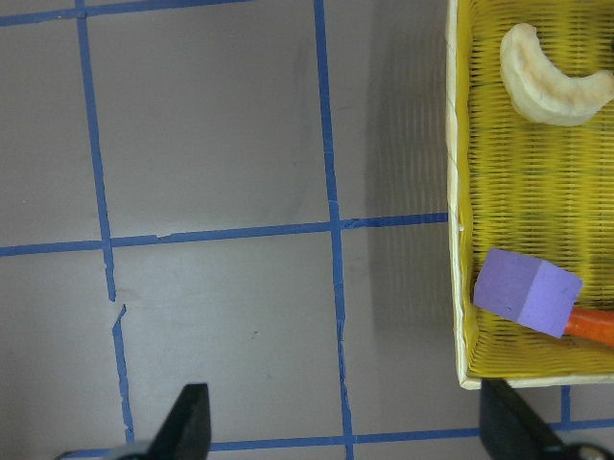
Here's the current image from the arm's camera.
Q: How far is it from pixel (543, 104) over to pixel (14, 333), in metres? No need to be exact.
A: Around 0.59 metres
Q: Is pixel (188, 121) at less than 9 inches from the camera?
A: No
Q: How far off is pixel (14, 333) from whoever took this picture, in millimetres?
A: Around 491 millimetres
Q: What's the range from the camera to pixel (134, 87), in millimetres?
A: Around 458 millimetres
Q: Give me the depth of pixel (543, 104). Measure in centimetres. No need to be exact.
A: Around 40 centimetres
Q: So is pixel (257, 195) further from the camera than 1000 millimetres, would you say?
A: No
